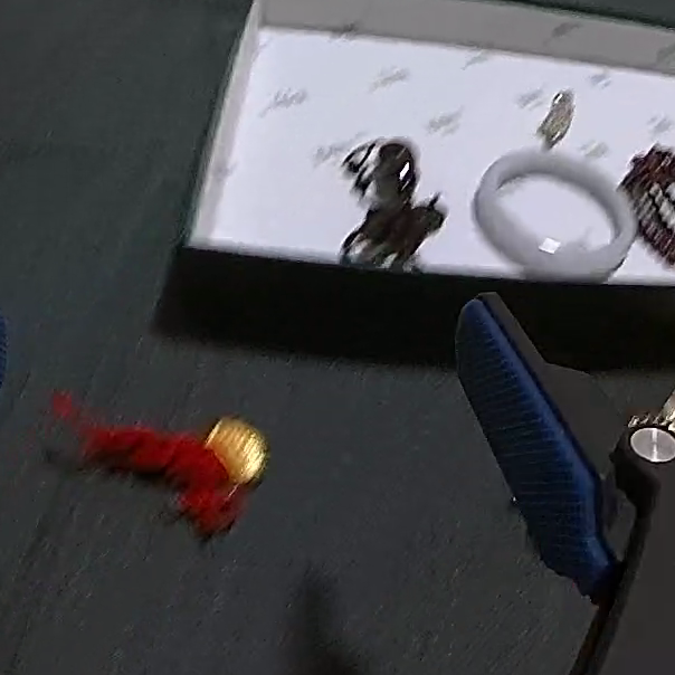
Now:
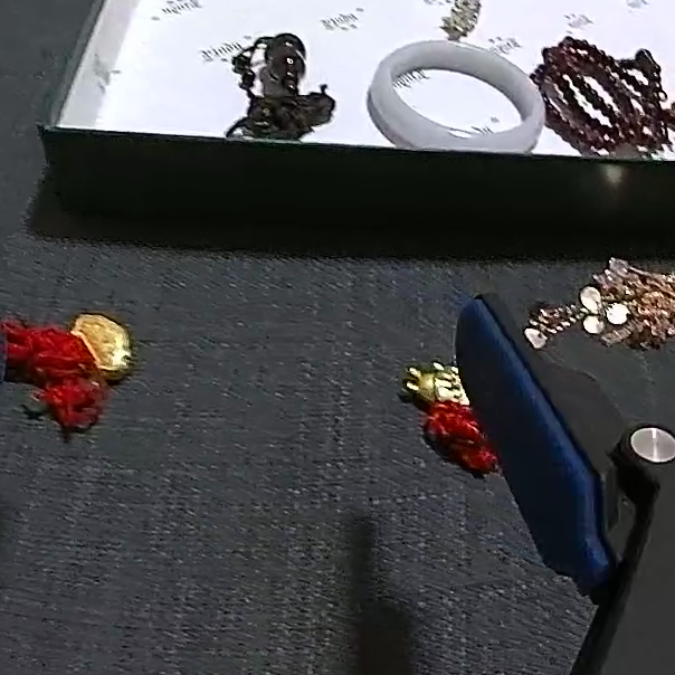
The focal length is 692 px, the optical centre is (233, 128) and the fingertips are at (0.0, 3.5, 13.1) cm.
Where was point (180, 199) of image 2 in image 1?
[302, 311]
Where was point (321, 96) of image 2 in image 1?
[433, 207]
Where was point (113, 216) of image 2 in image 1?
[237, 324]
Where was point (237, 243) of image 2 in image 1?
[356, 356]
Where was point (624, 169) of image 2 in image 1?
out of view
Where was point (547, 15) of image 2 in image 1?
[632, 118]
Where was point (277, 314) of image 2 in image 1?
[394, 428]
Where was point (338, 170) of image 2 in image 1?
[451, 288]
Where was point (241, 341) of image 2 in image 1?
[362, 454]
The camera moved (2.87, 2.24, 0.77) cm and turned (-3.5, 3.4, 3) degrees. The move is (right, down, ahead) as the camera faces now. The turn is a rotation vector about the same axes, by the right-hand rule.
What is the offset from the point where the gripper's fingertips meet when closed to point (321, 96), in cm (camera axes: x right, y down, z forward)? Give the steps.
Same point in image 1: (433, 207)
Lens distortion: too large to triangulate
Depth by eye ≈ 25.4 cm
Right of the camera = (x − centre x) × depth ÷ focal length = (321 − 233) × 25.4 ÷ 692 = 3.2 cm
Down from the camera = (y − centre y) × depth ÷ focal length = (96 − 128) × 25.4 ÷ 692 = -1.2 cm
Offset = (right, down, depth) − fingertips = (3.2, -1.2, 25.4) − (0.0, 3.5, 13.1) = (3.2, -4.7, 12.3) cm
Would the fingertips close on that exact spot? no
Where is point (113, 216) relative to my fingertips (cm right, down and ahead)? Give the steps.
Same point in image 1: (237, 324)
Lens distortion: small
Corrected for the turn = (237, 324) rotated by (3.5, -3.4, -3) degrees = (205, 280)
Parallax in x = 205 − 113 = 92 px
Pixels from centre = 205 − 233 = -28 px
Depth = (focal length × move right − pixels from centre × move ahead) ÷ parallax = (692 × 2.87 − (-28) × 0.77) ÷ 92 = (1986.04 − (-21.56)) ÷ 92 = 2007.6 ÷ 92 = 21.8 cm
Right of the camera = (x − centre x) × depth ÷ focal length = (113 − 233) × 21.8 ÷ 692 = -3.8 cm
Down from the camera = (y − centre y) × depth ÷ focal length = (216 − 128) × 21.8 ÷ 692 = 2.8 cm
Offset = (right, down, depth) − fingertips = (-3.8, 2.8, 21.8) − (0.0, 3.5, 13.1) = (-3.8, -0.7, 8.7) cm
Would the fingertips close on that exact spot? no
